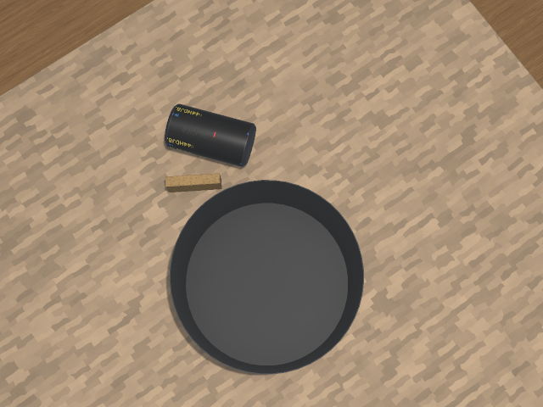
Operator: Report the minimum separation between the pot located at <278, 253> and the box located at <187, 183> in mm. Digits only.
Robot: 33
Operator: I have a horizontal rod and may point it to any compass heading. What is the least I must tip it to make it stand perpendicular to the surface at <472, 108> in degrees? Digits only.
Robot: 90
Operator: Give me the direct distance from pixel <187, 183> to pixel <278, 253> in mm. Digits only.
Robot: 166
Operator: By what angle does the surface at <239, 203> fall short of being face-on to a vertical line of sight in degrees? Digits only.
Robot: 85
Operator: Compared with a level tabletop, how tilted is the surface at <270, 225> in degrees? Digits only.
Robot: 0
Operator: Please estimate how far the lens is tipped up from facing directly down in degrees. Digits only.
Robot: 12
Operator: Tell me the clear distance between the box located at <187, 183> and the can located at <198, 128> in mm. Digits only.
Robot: 20
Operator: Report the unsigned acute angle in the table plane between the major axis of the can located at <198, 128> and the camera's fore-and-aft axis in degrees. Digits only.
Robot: 76
